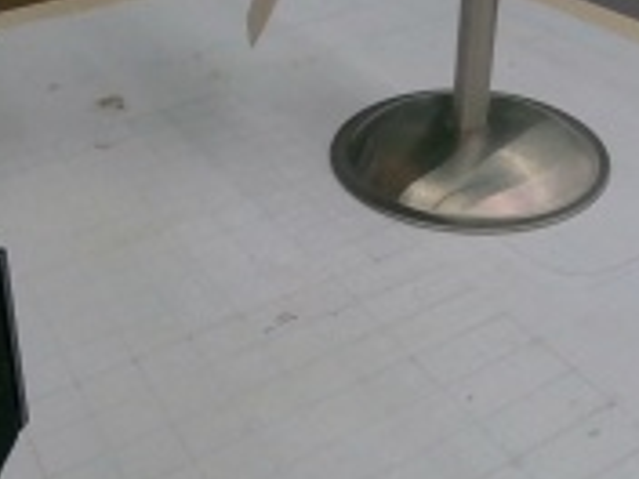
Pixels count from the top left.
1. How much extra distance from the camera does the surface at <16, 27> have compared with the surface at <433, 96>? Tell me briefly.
Around 15.9 cm deeper.
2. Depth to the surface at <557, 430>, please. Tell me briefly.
It's about 28.1 cm away.
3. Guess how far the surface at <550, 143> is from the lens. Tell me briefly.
Looks like 42.7 cm.
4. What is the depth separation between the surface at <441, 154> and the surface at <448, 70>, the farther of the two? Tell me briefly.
Estimated 10.9 cm.
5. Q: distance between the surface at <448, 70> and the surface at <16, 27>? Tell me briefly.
I'd say 35.1 cm.
